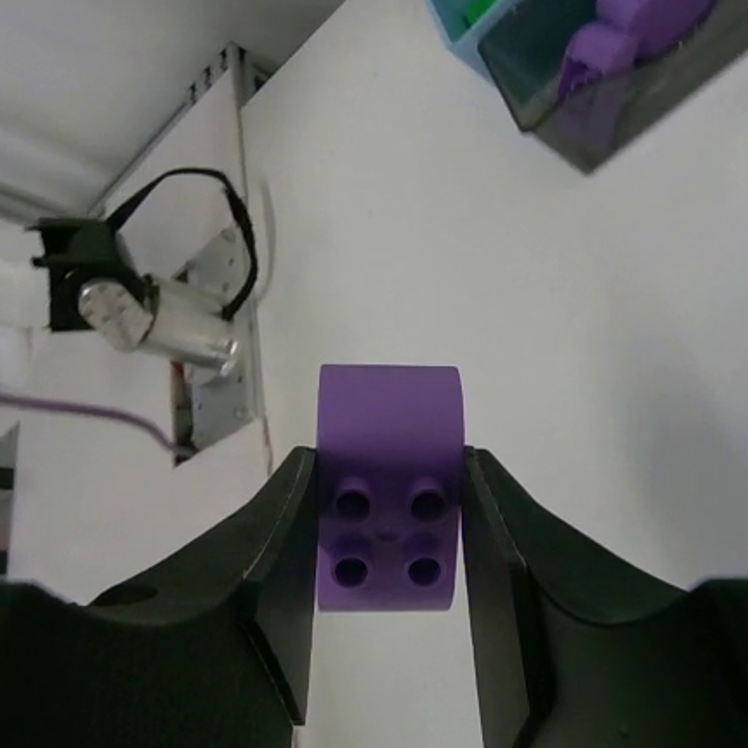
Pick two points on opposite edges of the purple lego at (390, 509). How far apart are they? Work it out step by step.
Actual size ~ 5.8 cm
Edges: (390, 367), (390, 610)
Size in pixels = 610 - 367 = 243 px
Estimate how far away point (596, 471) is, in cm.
35.1
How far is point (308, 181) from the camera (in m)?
0.59
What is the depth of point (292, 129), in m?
0.62
